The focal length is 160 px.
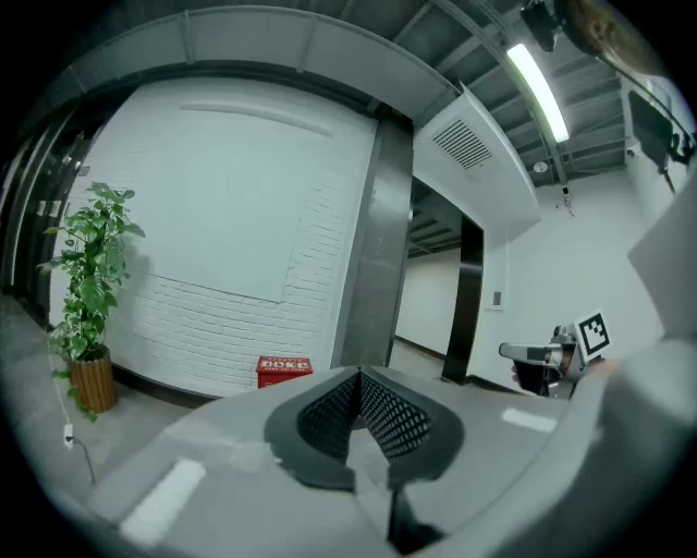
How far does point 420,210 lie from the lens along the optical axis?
2.313 metres

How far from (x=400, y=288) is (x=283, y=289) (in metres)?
0.898

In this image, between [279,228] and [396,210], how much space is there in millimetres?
941

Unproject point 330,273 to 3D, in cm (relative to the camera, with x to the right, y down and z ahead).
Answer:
(-15.6, -6.7, 129.1)

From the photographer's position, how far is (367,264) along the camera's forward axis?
3.810ft

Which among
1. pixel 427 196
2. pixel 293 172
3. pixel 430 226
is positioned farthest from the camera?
pixel 430 226

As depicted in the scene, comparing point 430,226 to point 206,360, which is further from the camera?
point 430,226

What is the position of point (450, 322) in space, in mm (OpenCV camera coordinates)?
(1873, 759, 2762)

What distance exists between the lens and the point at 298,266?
1.200m

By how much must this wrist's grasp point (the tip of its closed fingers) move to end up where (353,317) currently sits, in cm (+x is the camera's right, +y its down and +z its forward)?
(1.4, 19.6, 100.6)

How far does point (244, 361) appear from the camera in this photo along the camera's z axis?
103.5cm

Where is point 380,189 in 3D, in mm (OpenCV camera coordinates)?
(246, -749, 1218)

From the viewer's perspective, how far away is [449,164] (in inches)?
55.46

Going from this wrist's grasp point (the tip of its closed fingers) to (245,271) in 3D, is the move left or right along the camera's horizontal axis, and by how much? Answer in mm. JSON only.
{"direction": "left", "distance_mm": 751}

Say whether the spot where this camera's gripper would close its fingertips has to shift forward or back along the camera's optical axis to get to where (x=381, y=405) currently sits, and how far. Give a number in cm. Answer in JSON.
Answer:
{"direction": "back", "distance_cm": 2.8}

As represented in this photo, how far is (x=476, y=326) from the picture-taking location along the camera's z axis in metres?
2.126

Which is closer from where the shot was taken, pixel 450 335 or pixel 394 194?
pixel 394 194

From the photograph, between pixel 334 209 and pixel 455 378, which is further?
pixel 455 378

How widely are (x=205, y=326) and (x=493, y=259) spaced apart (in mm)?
3615

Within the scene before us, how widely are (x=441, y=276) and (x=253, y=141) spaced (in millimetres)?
3624

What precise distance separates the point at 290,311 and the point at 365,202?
1.041m

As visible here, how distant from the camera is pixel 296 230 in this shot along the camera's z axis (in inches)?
46.87

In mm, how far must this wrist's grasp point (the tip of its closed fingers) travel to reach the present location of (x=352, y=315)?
1021

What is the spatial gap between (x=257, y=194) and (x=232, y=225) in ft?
0.983

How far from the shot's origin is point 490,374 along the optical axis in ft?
6.018

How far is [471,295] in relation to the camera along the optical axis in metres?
2.313

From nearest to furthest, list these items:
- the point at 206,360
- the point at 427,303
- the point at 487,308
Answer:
the point at 206,360 → the point at 487,308 → the point at 427,303
